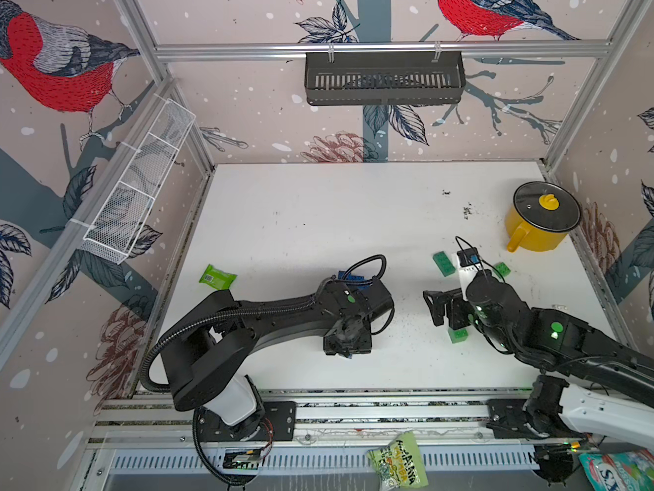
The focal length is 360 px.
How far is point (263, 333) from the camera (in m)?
0.470
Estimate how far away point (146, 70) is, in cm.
95.5
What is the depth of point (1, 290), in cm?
56.9
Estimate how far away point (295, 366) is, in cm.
82.4
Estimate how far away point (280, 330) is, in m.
0.497
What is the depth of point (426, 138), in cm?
121.1
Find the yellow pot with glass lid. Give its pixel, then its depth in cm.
(541, 214), 95.8 cm
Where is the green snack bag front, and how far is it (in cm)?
(396, 465), 68.9 cm
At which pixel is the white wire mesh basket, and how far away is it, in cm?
(118, 224), 81.2 cm
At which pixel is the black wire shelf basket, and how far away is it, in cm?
(333, 78), 95.4 cm
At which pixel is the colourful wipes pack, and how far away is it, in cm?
(647, 471), 66.7 cm
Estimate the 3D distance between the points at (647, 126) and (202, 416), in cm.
115.7
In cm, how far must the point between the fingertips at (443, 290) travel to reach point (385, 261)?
13.9
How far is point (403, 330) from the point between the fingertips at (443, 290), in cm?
18.1
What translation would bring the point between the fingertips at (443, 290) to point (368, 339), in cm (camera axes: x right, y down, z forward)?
-16.0, 10.0, -1.0
